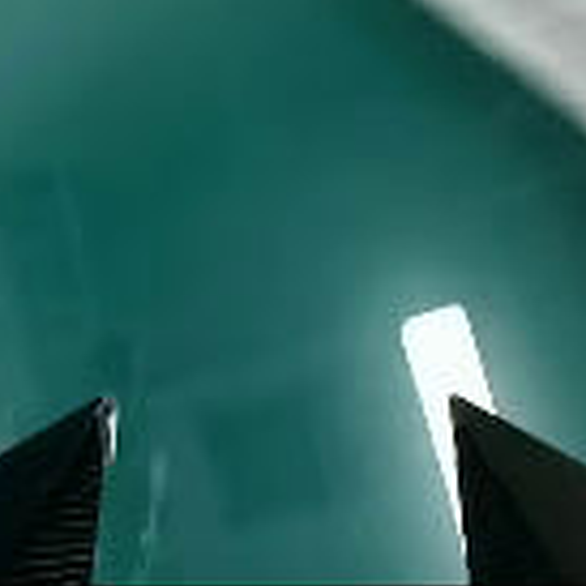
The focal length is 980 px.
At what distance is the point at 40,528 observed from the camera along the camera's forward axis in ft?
0.430

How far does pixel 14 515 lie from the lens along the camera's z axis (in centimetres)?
12.3

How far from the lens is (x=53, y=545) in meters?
0.137

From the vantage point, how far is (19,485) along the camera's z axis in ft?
0.423

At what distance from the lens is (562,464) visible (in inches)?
5.42

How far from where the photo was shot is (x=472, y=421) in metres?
0.155

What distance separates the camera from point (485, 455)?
0.470ft

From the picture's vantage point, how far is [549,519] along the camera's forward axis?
123 mm

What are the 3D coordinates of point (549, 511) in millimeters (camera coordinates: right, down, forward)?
(31, 27, 124)

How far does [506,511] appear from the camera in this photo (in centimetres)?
13.6
